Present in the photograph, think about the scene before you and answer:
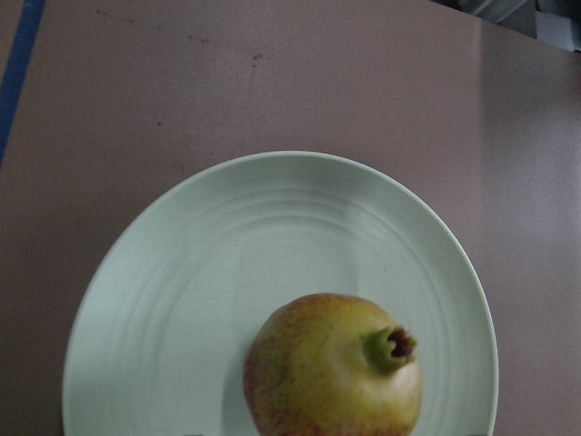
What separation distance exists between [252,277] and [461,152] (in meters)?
0.17

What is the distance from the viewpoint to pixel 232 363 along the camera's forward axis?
8.83 inches

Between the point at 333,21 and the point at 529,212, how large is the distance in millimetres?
194

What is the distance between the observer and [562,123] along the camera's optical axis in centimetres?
32.6

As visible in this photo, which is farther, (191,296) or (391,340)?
(191,296)

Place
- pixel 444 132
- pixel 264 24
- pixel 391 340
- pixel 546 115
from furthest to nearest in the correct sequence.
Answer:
pixel 546 115 > pixel 444 132 > pixel 264 24 > pixel 391 340

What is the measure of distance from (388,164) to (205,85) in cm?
12.6

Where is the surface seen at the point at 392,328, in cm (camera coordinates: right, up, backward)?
(3.7, -4.1, -15.3)

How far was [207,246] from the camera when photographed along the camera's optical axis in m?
0.23

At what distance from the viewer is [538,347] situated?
0.944 ft

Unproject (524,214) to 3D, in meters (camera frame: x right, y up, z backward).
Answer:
(0.167, 0.001, -0.302)

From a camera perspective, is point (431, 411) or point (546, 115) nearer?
point (431, 411)

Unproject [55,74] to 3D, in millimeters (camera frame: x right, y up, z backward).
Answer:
(-128, 77, -227)

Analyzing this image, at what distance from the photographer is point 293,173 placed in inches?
9.24

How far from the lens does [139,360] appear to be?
0.685ft

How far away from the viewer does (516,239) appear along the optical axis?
297mm

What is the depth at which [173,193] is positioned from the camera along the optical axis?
0.21 meters

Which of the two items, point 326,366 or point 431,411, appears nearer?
point 326,366

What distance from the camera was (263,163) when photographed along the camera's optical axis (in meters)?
0.23

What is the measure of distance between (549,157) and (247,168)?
239 millimetres

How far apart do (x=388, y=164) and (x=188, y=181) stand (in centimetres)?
13.4

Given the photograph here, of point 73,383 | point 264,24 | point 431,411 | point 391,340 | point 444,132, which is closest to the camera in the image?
point 391,340

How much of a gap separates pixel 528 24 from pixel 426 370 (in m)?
0.31
